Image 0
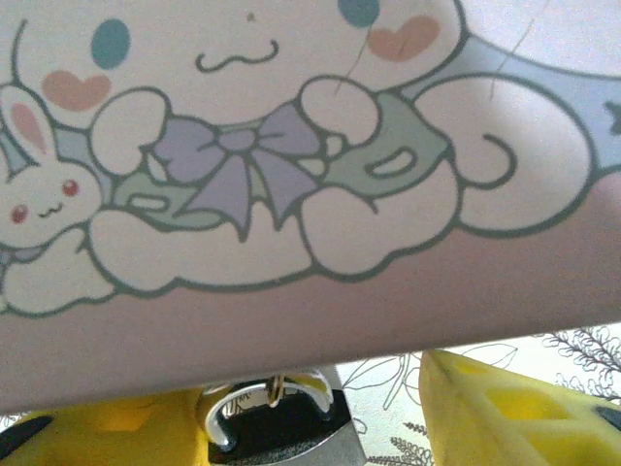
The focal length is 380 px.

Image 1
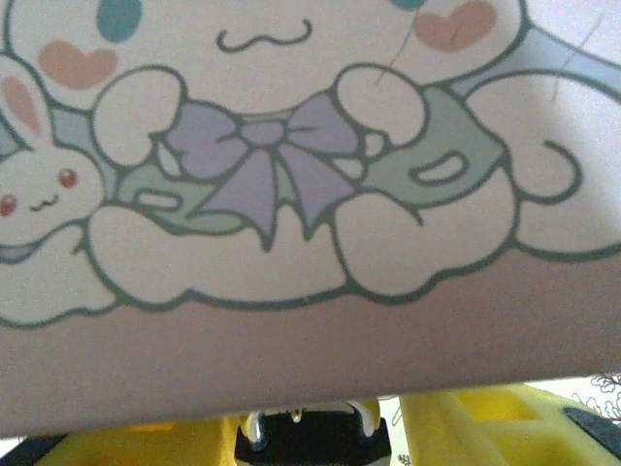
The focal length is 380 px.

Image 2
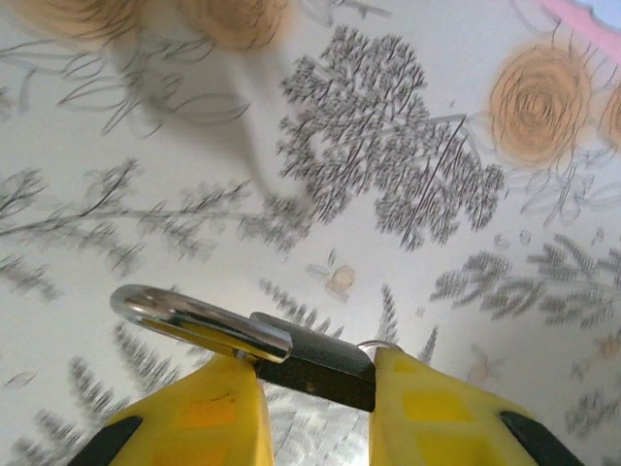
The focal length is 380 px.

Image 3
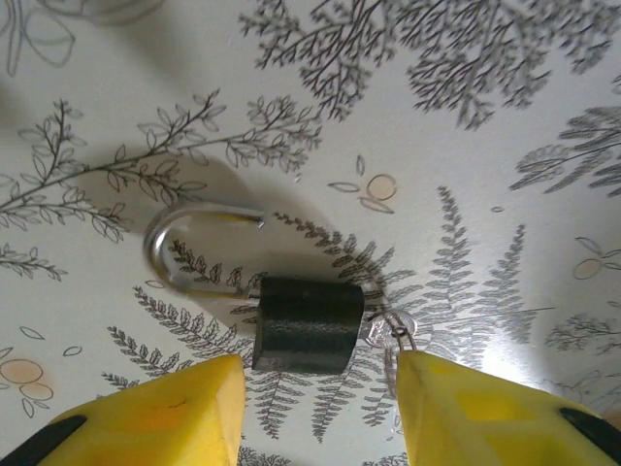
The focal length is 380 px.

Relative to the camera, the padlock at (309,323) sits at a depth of 10.3 cm.
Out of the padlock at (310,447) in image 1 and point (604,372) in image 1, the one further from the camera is the padlock at (310,447) in image 1.
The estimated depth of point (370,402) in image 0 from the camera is 10.7 cm.
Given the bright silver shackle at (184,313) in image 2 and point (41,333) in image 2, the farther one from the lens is point (41,333) in image 2.
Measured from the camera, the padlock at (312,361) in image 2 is 8.6 cm away.
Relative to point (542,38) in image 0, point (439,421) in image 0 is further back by 2.9 cm.
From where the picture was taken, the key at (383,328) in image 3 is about 12.1 cm away.
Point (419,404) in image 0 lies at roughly 10.6 cm from the camera.
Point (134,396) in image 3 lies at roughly 6.9 cm from the camera.
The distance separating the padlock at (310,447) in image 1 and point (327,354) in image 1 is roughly 5.2 cm.
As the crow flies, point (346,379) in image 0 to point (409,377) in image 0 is 1.8 cm.
